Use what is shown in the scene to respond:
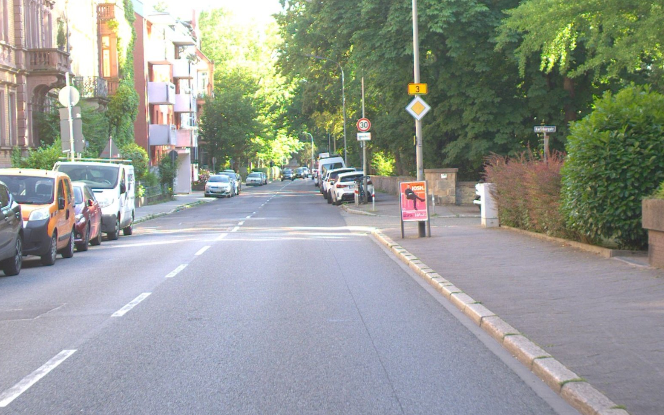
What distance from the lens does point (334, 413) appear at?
9243mm

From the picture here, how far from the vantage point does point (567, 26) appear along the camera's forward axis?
44925mm

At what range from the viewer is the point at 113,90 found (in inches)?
2617

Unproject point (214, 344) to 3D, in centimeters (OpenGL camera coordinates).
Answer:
(-105, -120, -1295)

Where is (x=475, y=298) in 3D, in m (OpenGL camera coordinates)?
(1.69, -1.07, -17.17)

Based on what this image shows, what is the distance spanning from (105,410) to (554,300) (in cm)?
809

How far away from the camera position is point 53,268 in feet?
81.0

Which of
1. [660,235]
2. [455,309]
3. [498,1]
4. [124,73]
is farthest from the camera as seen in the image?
[124,73]

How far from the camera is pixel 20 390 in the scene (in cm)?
1011

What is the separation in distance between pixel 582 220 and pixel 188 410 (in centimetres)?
1602

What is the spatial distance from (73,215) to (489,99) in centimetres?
3217

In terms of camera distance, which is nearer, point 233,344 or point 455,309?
point 233,344

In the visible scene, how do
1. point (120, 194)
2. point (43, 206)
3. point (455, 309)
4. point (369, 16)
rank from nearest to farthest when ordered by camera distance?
point (455, 309) < point (43, 206) < point (120, 194) < point (369, 16)

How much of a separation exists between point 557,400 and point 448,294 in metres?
8.76

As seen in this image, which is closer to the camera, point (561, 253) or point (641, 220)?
point (641, 220)

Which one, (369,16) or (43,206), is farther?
(369,16)

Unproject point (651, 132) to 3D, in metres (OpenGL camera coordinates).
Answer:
(5.00, 1.16, -22.87)

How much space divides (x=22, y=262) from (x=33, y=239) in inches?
22.9

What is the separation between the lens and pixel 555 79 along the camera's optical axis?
56.2m

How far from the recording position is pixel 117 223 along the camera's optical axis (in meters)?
35.9

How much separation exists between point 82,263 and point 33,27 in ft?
94.1

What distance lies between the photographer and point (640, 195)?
2254cm

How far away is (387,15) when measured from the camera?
5866cm
